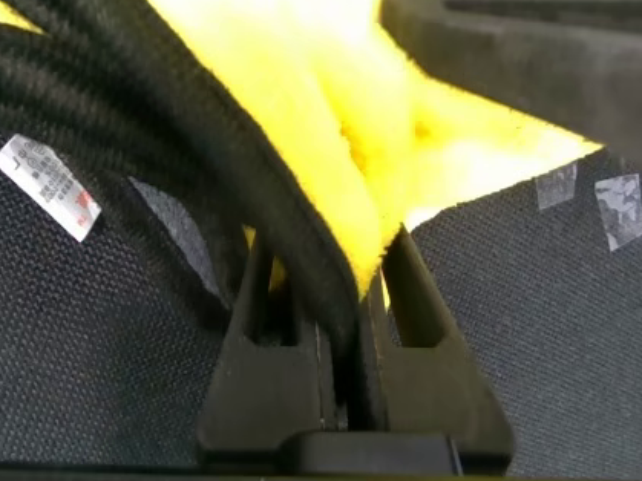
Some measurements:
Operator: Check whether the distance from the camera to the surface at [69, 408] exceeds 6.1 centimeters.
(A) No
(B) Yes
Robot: B
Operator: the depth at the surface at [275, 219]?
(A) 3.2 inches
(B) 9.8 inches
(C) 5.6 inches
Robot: A
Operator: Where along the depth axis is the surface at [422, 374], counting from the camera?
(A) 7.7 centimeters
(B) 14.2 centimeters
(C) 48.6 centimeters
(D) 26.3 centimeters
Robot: A
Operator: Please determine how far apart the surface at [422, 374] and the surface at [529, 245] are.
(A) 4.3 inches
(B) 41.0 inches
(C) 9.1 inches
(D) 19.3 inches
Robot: A
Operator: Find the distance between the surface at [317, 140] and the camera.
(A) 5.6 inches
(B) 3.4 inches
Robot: B
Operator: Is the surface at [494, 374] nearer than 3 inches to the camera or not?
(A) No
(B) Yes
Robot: A
